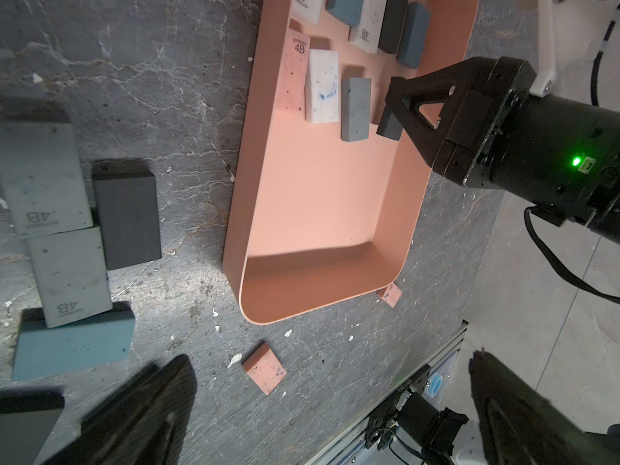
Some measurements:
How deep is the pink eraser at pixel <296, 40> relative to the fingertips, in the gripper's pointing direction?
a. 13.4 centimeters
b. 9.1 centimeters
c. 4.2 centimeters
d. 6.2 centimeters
a.
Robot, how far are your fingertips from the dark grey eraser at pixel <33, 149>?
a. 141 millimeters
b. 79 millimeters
a.
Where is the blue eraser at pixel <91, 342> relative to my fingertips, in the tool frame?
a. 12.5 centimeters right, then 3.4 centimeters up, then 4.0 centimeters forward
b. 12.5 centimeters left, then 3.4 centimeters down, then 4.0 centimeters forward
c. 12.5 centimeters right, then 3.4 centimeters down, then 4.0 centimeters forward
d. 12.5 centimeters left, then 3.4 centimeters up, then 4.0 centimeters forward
b.
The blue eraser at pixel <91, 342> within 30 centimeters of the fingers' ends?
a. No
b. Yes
b.
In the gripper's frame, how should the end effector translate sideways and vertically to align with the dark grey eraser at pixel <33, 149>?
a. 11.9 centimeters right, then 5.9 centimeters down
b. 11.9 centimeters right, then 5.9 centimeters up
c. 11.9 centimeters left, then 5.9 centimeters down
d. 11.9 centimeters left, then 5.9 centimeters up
d.
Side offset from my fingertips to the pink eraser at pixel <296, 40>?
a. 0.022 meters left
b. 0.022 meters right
a.
